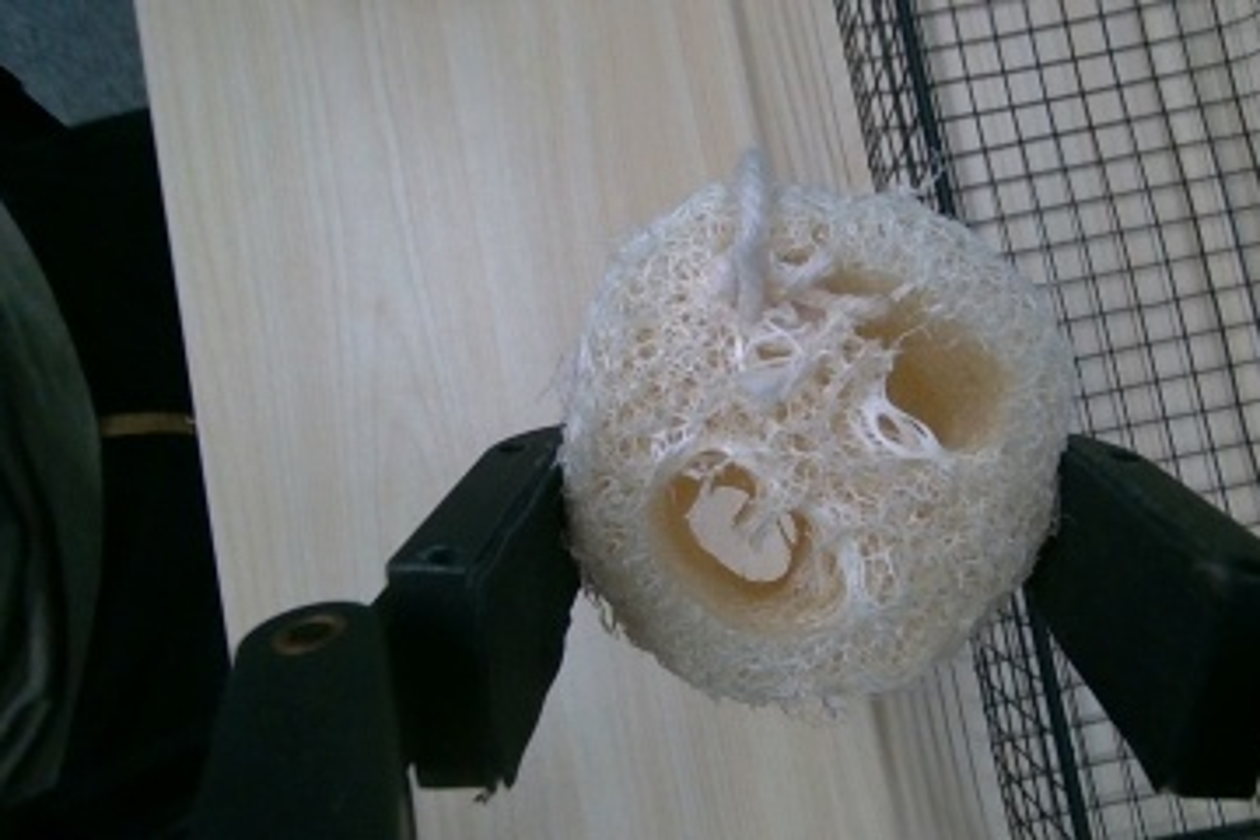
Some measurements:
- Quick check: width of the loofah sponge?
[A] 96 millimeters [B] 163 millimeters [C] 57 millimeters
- [C] 57 millimeters
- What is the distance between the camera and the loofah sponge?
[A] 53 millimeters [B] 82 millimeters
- [B] 82 millimeters
